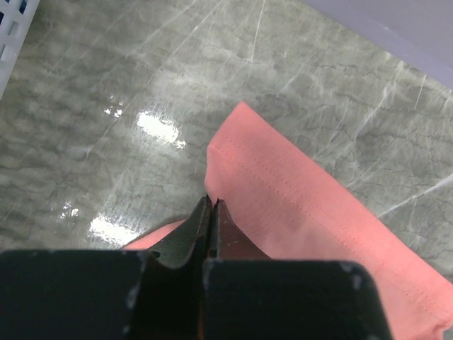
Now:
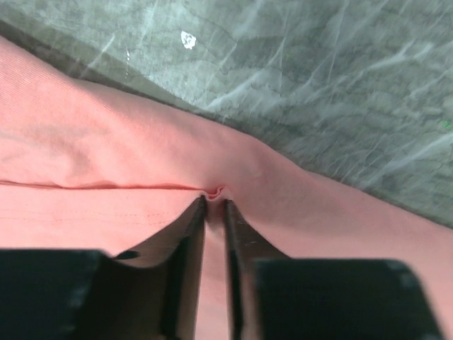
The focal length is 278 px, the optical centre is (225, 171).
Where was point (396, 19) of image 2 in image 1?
out of view
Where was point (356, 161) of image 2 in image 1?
out of view
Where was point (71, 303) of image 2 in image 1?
on the gripper
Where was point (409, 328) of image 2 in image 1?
on the gripper
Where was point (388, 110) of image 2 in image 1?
out of view
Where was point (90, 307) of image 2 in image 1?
on the gripper
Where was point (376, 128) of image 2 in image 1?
out of view
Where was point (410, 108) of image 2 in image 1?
out of view
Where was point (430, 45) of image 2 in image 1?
out of view
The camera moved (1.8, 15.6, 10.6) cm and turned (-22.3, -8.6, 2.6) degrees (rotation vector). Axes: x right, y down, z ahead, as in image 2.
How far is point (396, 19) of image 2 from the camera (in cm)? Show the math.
In image 1: out of view, so can't triangulate
Depth by eye ~ 11.6 cm
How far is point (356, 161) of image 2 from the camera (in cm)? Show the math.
In image 1: out of view, so can't triangulate
Depth by eye ~ 15.1 cm
